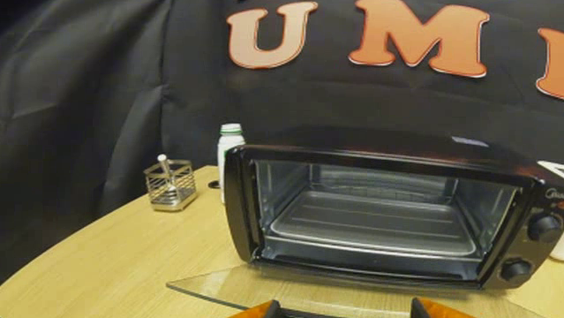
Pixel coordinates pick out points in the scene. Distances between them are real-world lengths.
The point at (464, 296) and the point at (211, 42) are ninety-five centimetres apart.
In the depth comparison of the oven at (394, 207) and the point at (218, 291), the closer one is the point at (218, 291).
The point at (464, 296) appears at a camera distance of twenty-five centimetres.
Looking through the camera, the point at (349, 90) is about seventy-one centimetres away.
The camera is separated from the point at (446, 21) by fifty-five centimetres.
